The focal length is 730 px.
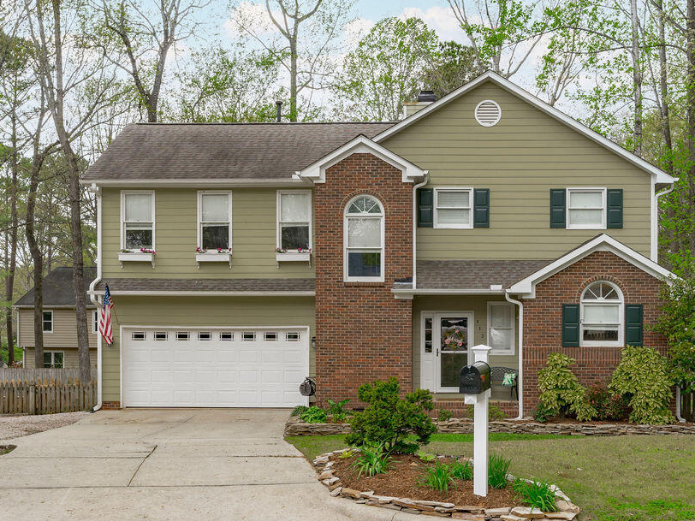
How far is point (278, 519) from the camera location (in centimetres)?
836

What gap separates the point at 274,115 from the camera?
3047 cm

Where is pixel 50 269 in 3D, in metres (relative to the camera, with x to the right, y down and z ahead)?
(-19.96, 0.57, 49.81)

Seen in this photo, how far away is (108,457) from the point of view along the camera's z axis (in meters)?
11.8

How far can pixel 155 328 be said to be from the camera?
18.0 meters

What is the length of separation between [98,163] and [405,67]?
53.9 ft

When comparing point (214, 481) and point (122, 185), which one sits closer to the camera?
point (214, 481)

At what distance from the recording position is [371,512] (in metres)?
8.34

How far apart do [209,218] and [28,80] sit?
1400cm

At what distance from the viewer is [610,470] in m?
10.1

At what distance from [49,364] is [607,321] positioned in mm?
28782

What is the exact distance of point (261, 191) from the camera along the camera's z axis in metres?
18.0

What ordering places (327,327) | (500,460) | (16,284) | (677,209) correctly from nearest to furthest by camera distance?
(500,460), (327,327), (677,209), (16,284)

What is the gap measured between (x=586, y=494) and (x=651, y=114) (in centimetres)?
2261

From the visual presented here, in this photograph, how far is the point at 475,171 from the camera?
677 inches

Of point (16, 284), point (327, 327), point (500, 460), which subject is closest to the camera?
point (500, 460)

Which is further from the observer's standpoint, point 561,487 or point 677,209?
point 677,209

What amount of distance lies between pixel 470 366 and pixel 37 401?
13.2 meters

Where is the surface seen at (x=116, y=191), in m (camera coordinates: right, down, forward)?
(-5.66, -1.71, 18.10)

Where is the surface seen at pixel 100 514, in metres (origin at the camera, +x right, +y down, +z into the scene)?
(-2.86, 2.95, 8.61)

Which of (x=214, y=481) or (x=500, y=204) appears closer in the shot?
(x=214, y=481)

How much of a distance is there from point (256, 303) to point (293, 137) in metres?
4.93

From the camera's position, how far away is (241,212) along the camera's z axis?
18.0 meters
